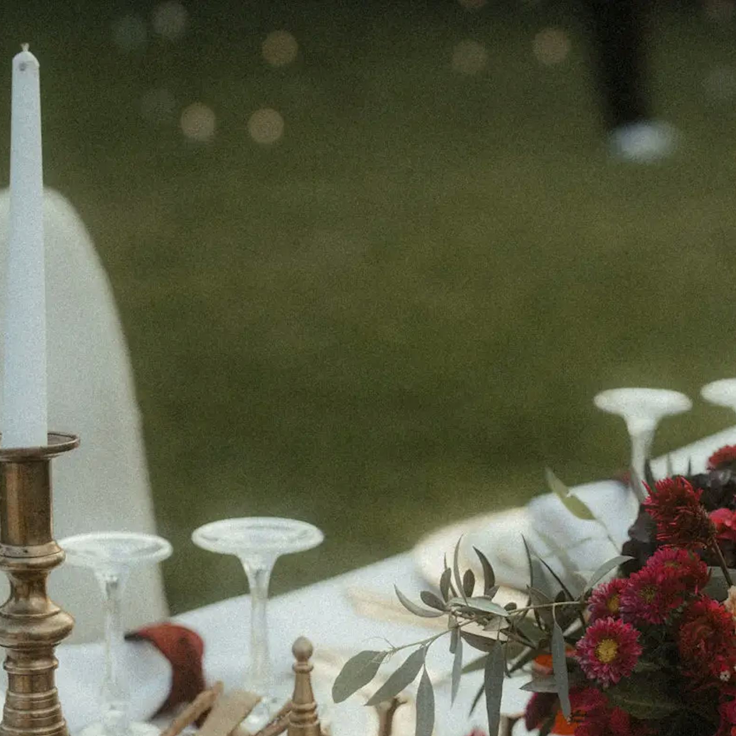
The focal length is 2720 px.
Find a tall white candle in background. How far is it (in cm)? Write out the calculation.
Location: (25, 272)
Edges: (25, 47), (25, 446)
Size in pixels = 446 − 47 = 399 px
Real size ≈ 22.5 cm
Depth = focal length × real size / size in pixels = 2720 × 22.5 / 399 = 153.4 cm
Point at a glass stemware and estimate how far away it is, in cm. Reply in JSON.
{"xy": [112, 582], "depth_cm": 175.6}
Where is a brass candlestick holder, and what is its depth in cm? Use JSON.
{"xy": [30, 641], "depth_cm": 161.7}
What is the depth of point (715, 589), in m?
1.62
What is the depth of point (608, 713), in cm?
161.0
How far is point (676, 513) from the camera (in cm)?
160.7
